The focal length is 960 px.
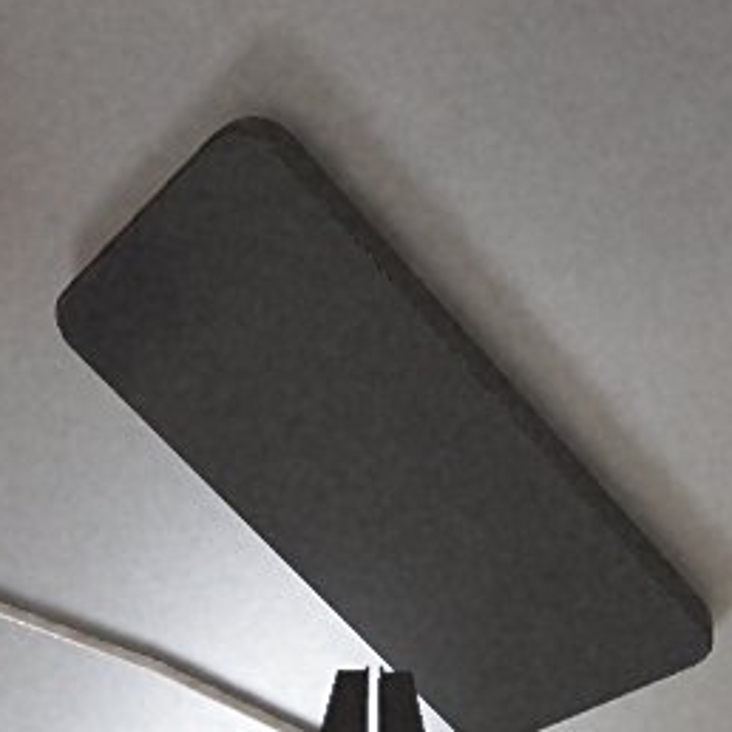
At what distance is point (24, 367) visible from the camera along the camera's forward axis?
0.791 feet

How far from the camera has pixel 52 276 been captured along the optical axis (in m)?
0.226

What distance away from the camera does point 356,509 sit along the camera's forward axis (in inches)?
8.72

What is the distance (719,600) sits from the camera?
21.5 centimetres

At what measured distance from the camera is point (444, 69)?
0.586 feet

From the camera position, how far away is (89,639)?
27.9cm

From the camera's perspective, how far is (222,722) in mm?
283

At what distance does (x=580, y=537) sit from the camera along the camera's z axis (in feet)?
0.681

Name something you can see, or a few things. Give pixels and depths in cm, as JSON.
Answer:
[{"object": "phone", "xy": [375, 444], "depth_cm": 21.2}]
